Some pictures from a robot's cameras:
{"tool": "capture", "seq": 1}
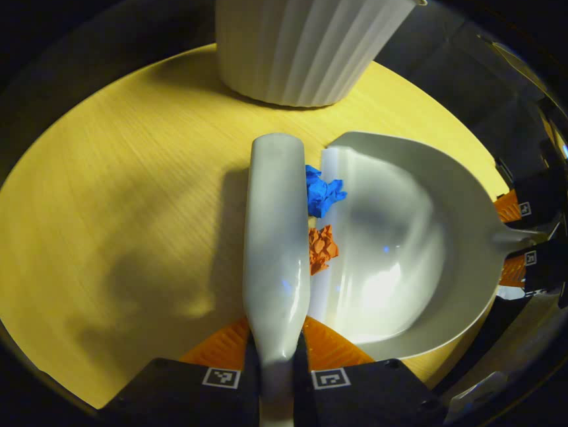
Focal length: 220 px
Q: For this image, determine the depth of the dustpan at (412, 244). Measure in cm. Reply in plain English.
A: The depth is 17.9 centimeters.
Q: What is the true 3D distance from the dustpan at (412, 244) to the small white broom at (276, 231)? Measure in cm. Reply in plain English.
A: Roughly 15.2 centimeters in a straight line.
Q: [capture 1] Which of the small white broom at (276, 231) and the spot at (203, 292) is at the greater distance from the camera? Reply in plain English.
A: The spot at (203, 292) is the farther one.
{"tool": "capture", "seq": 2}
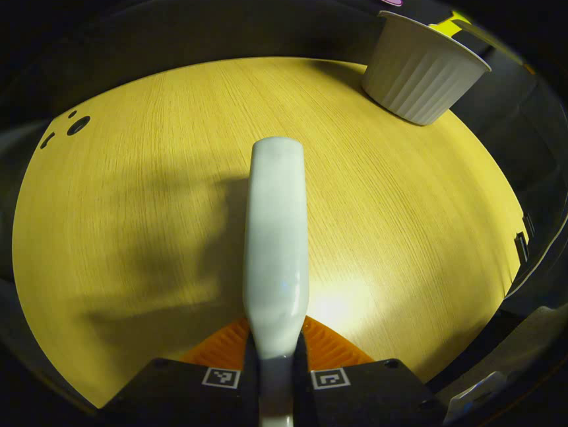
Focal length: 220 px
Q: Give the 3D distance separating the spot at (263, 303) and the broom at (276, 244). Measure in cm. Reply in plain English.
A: Roughly 3.3 centimeters in a straight line.
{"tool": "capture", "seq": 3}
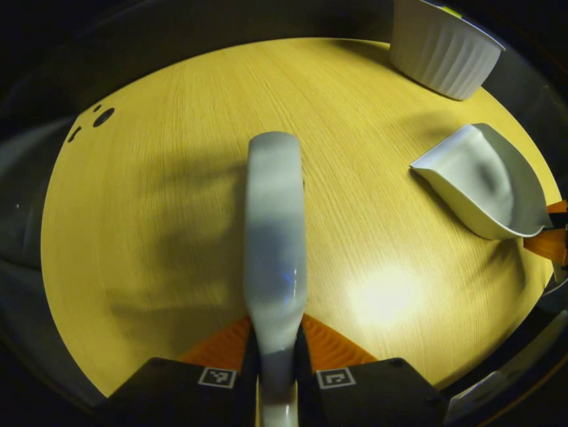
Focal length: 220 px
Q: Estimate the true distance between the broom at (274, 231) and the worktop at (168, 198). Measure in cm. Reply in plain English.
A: 11.3 centimeters or so.
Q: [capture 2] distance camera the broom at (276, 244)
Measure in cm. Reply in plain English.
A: Roughly 10.2 centimeters from the viewpoint.
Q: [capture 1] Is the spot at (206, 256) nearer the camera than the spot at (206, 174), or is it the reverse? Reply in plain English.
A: The spot at (206, 256) is nearer.
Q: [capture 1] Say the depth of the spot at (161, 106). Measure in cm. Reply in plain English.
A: Roughly 20.2 centimeters.
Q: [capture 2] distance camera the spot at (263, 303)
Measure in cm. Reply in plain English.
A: I'd say 9.2 centimeters.
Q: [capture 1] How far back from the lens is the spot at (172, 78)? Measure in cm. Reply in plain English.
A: Depth: 22.5 centimeters.
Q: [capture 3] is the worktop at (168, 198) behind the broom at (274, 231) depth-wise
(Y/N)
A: Y
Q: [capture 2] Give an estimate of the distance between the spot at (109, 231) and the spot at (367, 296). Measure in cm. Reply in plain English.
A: It comes to 23.6 centimeters.
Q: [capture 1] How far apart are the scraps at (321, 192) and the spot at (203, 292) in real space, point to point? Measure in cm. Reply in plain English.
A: roughly 12.9 centimeters
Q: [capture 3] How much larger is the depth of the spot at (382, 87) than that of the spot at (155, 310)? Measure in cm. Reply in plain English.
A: Just about 8.7 centimeters.
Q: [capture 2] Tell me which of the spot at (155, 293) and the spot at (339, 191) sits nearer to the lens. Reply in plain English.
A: I'd say the spot at (155, 293).
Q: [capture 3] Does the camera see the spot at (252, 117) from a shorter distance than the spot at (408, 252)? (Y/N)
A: N
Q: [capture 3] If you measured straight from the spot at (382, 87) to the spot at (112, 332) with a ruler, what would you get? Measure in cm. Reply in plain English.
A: Around 44.7 centimeters, point to point.
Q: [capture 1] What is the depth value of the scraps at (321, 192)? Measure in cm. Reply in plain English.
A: 16.3 centimeters from the camera.
